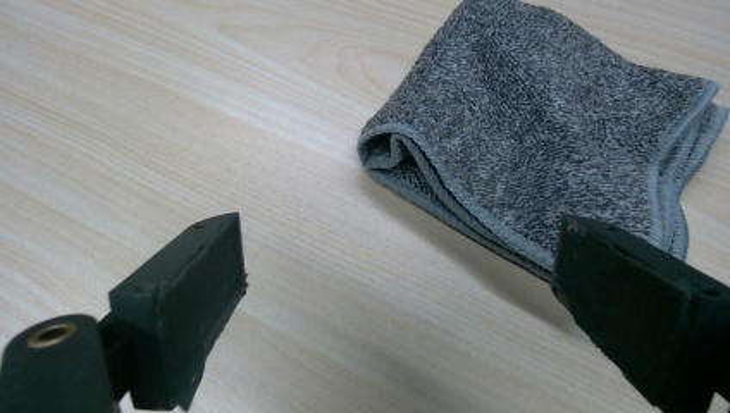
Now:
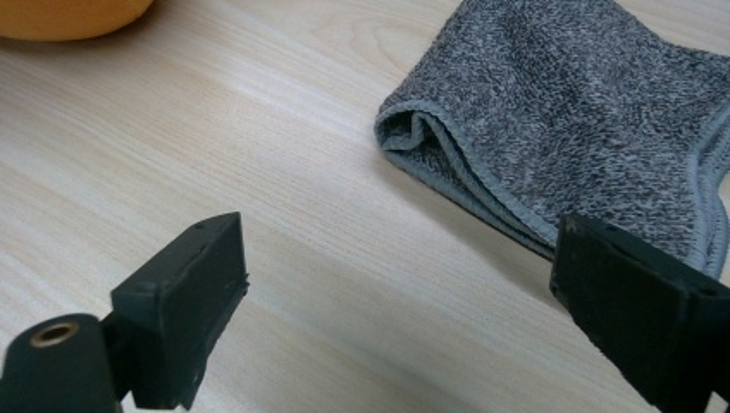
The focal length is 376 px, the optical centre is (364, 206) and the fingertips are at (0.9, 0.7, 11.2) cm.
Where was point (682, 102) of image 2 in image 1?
[643, 117]
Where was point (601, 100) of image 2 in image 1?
[564, 119]
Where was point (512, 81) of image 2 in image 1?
[486, 101]
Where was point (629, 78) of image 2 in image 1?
[594, 96]
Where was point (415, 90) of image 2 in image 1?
[393, 113]
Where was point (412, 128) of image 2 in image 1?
[391, 148]
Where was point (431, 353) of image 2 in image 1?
[412, 357]
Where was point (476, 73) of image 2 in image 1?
[451, 95]
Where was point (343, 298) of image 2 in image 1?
[330, 307]
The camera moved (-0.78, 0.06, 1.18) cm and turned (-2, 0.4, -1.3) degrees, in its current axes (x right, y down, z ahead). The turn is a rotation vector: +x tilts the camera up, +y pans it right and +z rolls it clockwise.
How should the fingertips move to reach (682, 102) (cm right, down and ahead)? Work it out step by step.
Same point in image 1: (643, 117)
Lens distortion: small
Without the rotation = (643, 117) rotated by (2, -0.4, 1.3) degrees = (643, 110)
Parallax in x = 643 - 682 = -39 px
Pixels from centre = 643 - 364 = 279 px
Depth = (focal length * move right - pixels from centre * move ahead) / parallax = (376 * (-0.78) - 279 * 1.18) / (-39) = (-293.28 - 329.22) / (-39) = -622.5 / (-39) = 16.0 cm
Right of the camera ≈ 13.7 cm
Down from the camera ≈ -4.4 cm
Offset = (right, down, depth) - fingertips = (13.7, -4.4, 16.0) - (0.9, 0.7, 11.2) = (12.8, -5.1, 4.8) cm
Between the fingers? no
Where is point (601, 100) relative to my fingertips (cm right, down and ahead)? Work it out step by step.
Same point in image 1: (564, 119)
Lens distortion: small
Without the rotation = (564, 119) rotated by (2, -0.4, 1.3) degrees = (564, 110)
Parallax in x = 564 - 601 = -37 px
Pixels from centre = 564 - 364 = 200 px
Depth = (focal length * move right - pixels from centre * move ahead) / parallax = (376 * (-0.78) - 200 * 1.18) / (-37) = (-293.28 - 236) / (-37) = -529.28 / (-37) = 14.3 cm
Right of the camera = (x - centre x) * depth / focal length = (601 - 364) * 14.3 / 376 = 9.0 cm
Down from the camera = (y - centre y) * depth / focal length = (100 - 206) * 14.3 / 376 = -4.0 cm
Offset = (right, down, depth) - fingertips = (9.0, -4.0, 14.3) - (0.9, 0.7, 11.2) = (8.1, -4.7, 3.1) cm
Between the fingers? no
